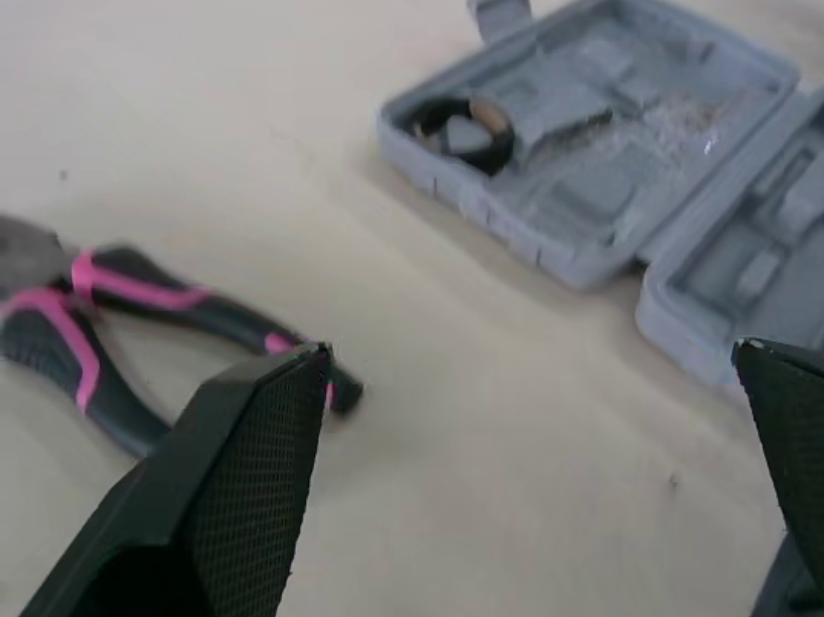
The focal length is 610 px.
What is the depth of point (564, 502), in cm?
18.0
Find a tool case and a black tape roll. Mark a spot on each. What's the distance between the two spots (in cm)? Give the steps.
Tool case: pixel (791, 215), depth ≈ 24.8 cm
Black tape roll: pixel (431, 118), depth ≈ 26.2 cm
Difference across the image ≈ 15.6 cm
Depth difference = 26.2 - 24.8 = 1.4 cm
Distance = √(difference across the image² + depth difference²) = √(15.6² + 1.4²) = 15.7 cm
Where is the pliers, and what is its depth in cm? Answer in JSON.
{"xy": [52, 280], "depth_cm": 19.9}
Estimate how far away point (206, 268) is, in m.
0.219
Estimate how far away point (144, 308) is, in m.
0.197
